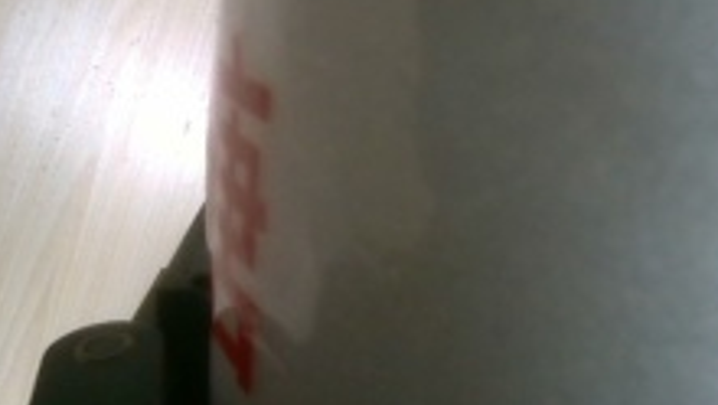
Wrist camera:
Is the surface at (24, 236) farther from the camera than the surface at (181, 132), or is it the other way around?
The surface at (181, 132) is more distant.
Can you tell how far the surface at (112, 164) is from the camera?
The surface at (112, 164) sits about 29.0cm away.
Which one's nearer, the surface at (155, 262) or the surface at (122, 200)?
The surface at (122, 200) sits closer.
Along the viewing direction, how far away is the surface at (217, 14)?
About 33.9cm.
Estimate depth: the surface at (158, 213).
I'd say 34.5cm.
